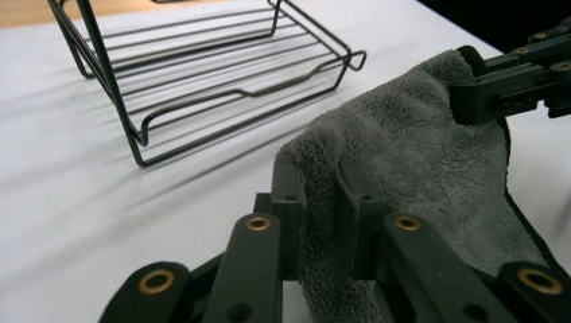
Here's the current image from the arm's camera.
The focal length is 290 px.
Given the surface at (422, 143) and the surface at (245, 159), the farther one from the lens is the surface at (245, 159).
Given the surface at (352, 174) and the surface at (472, 73), the farther one from the lens is the surface at (472, 73).
Given the surface at (68, 300) and the surface at (323, 23), the farther one from the lens is the surface at (323, 23).
